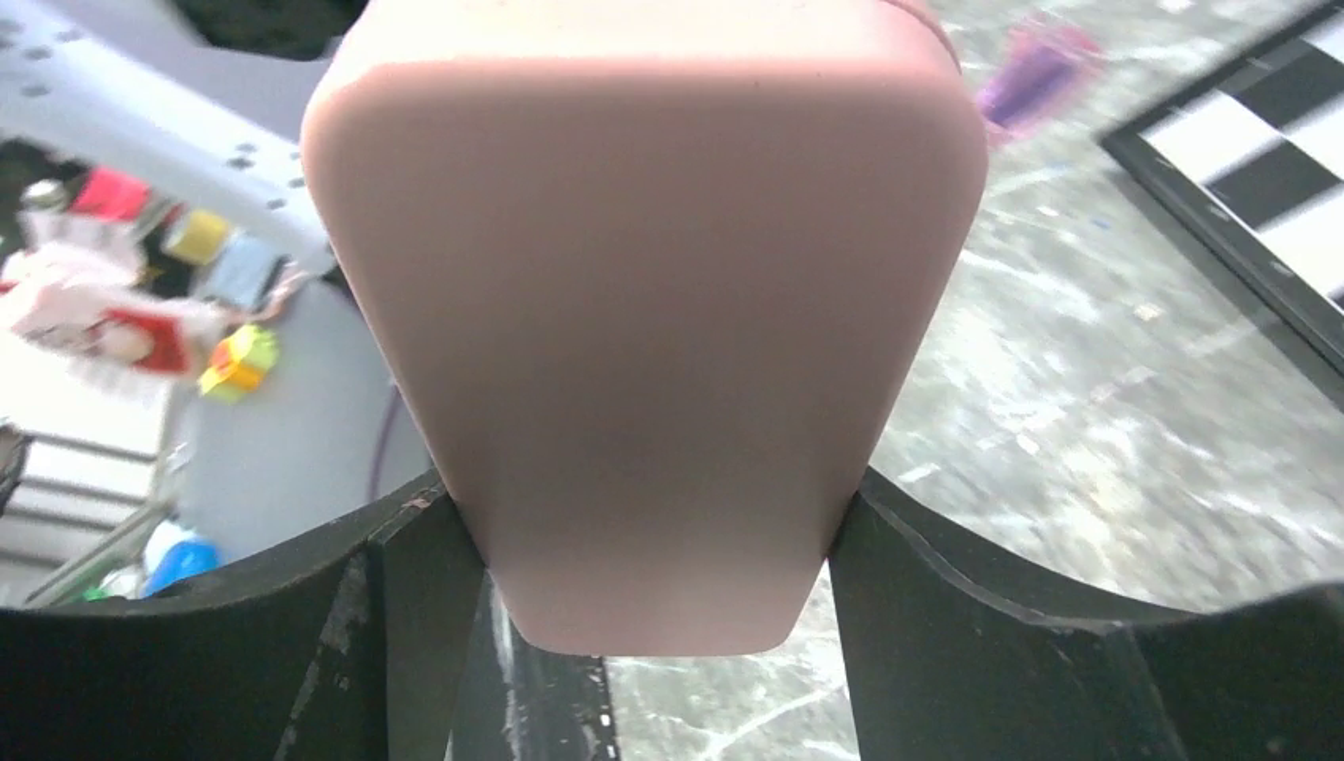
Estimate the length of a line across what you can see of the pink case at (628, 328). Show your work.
True size ~ 6.5 cm
Endpoints: (373, 328), (926, 328)
Size in pixels = 926 - 373 = 553 px
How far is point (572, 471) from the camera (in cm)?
10.2
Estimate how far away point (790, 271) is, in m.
0.074
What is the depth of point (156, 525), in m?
0.714
